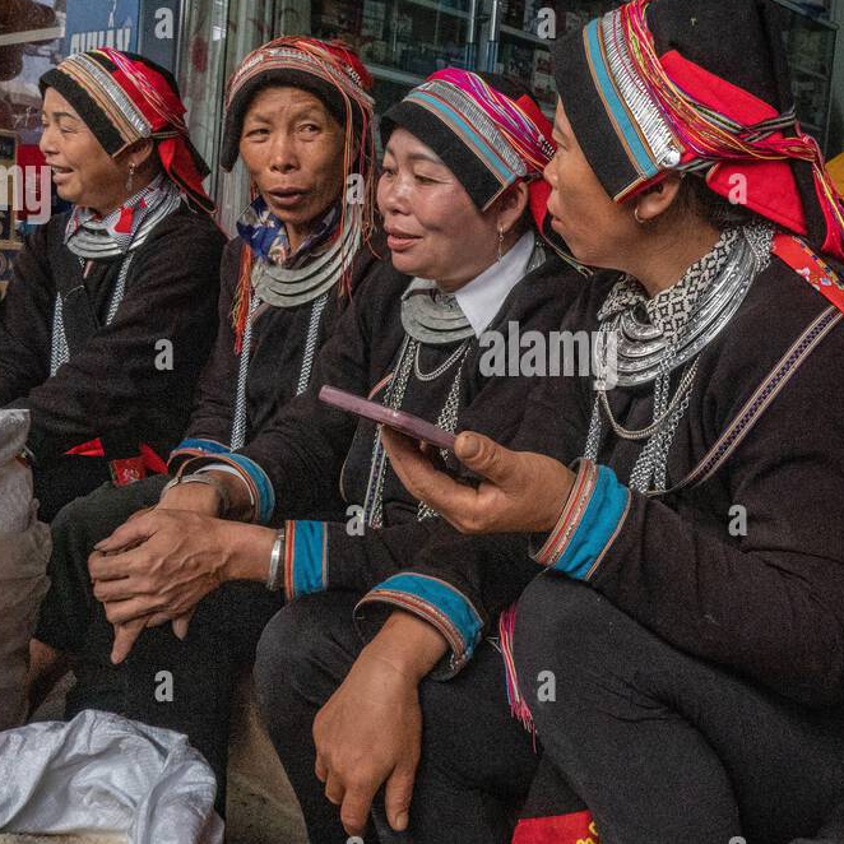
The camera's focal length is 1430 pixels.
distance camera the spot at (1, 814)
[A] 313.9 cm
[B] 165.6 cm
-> B
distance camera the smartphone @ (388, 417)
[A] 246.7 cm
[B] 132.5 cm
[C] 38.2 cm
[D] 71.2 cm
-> B
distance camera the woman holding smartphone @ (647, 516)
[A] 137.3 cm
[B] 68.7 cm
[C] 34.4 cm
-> A
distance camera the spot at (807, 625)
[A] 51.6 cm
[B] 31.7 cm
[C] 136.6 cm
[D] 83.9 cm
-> C
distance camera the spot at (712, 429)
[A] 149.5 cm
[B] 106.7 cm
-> A
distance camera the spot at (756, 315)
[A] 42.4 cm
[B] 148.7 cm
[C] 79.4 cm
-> B
